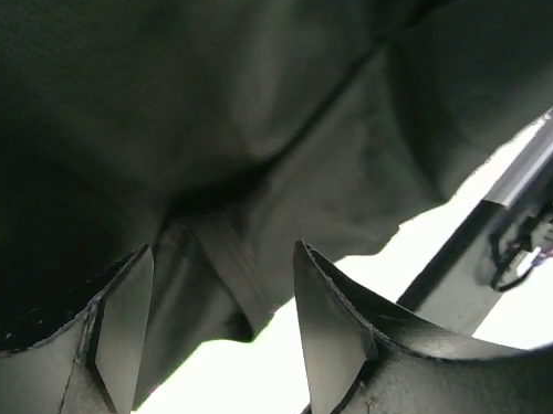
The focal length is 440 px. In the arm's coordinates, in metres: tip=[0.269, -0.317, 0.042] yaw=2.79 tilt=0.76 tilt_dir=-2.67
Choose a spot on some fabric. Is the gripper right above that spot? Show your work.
Fabric: at (84, 98)
Spot straight below the gripper: (198, 239)
Error right in the picture ≈ -0.038 m
Error up in the picture ≈ 0.054 m
Picture right, in the arm's axes = (cos(yaw), sin(yaw)) = (cos(2.79), sin(2.79)) = (-0.939, 0.344)
Picture up, in the arm's axes = (-sin(yaw), cos(yaw)) = (-0.344, -0.939)
Move = error right × picture right + error up × picture up = -0.038 × (-0.939, 0.344) + 0.054 × (-0.344, -0.939) = (0.017, -0.064) m
Target = tip + move = (0.269, -0.317) + (0.017, -0.064) = (0.286, -0.381) m
Length of the move = √(0.017² + (-0.064)²) = 0.066 m
Lined up (within 0.02 m)? 0.066 ≥ 0.02, so no
